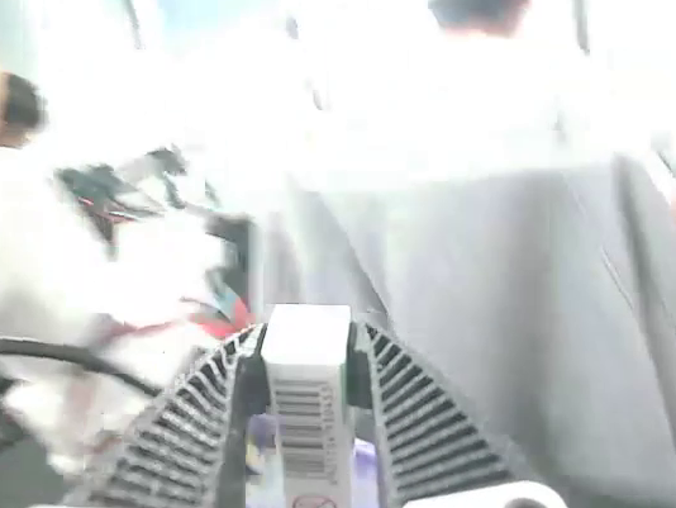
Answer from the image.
Is the spot at pixel (310, 435) nearer to the camera than the spot at (646, 479), or the other way round?
=> The spot at pixel (310, 435)
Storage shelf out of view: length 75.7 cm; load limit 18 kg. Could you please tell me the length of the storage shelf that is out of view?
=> The storage shelf is 75.7 cm long.
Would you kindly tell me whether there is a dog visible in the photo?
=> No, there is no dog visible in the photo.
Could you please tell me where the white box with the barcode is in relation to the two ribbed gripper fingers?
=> Between the two fingers
Range to the spot at (631, 61)? Round it. Say it as you would aloud.
=> Five feet
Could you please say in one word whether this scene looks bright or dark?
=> Bright
What's the depth to the spot at (608, 43)? Round it. Say it as you would aloud.
=> Five feet
